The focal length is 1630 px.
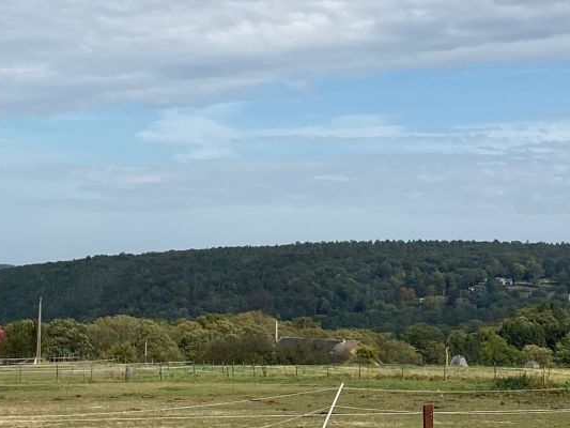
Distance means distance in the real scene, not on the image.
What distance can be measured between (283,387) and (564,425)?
18753 millimetres

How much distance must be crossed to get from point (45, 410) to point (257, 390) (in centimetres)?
1192

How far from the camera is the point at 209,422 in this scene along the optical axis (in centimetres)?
2918

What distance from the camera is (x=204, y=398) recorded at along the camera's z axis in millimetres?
39490

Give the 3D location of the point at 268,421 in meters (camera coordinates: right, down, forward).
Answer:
(-0.28, 3.67, 29.02)

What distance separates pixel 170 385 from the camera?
48.8 metres

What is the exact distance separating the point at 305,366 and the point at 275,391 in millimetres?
23333

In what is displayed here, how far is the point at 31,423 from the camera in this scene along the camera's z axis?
28062mm

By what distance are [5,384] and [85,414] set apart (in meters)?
17.5

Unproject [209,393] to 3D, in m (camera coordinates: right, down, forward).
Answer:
(-1.97, 4.66, 42.62)

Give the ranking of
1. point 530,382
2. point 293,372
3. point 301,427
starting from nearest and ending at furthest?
1. point 301,427
2. point 530,382
3. point 293,372

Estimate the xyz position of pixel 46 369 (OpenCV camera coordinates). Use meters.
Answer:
(-8.72, 5.70, 60.19)

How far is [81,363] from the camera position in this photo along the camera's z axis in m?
70.8

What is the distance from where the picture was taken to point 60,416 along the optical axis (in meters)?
30.8

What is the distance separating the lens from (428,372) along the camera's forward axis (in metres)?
59.4

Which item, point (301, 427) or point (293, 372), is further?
point (293, 372)

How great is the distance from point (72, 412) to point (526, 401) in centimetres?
1051

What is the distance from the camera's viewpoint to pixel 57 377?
53.8m

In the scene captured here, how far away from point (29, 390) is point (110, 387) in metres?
2.54

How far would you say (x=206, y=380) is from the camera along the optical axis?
53987mm

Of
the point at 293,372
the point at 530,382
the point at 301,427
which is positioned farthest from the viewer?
the point at 293,372
